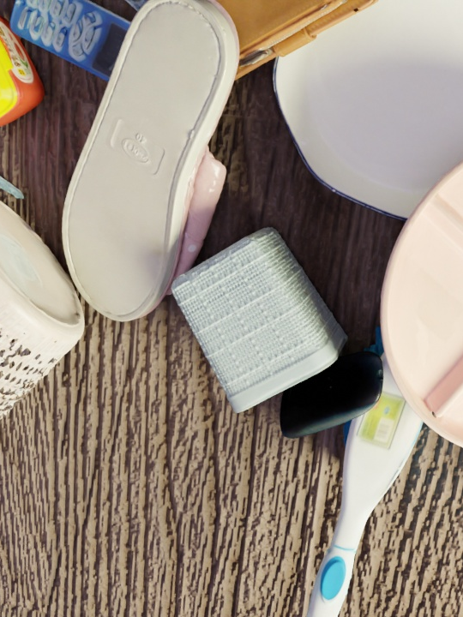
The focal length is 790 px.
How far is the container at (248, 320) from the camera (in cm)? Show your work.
Edge pixels: (226, 248), (298, 383)
Actual span across the view ≈ 11.9 cm
Span in pixels = √((298 - 226)² + (383 - 248)²) = 153 px
Distance from the camera = focal length × actual span / span in pixels = 790 × 11.9 / 153 = 61.4 cm
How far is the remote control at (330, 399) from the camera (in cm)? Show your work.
Edge pixels: (280, 422), (383, 369)
Actual span across the view ≈ 8.9 cm
Span in pixels = √((383 - 280)² + (422 - 369)²) = 116 px
Distance from the camera = focal length × actual span / span in pixels = 790 × 8.9 / 116 = 60.6 cm
